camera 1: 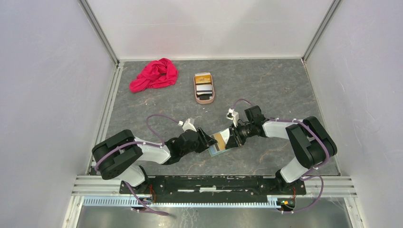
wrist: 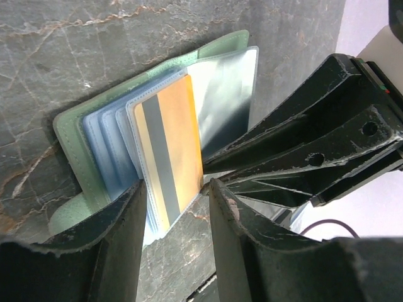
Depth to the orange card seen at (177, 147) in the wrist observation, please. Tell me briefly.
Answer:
Around 0.166 m.
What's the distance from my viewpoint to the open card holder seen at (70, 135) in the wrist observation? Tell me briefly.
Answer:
Depth: 0.118 m.
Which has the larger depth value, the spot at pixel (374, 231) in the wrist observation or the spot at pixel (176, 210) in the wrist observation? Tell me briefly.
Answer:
Looks like the spot at pixel (374, 231) in the wrist observation.
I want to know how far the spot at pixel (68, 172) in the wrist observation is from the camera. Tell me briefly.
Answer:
About 0.123 m.
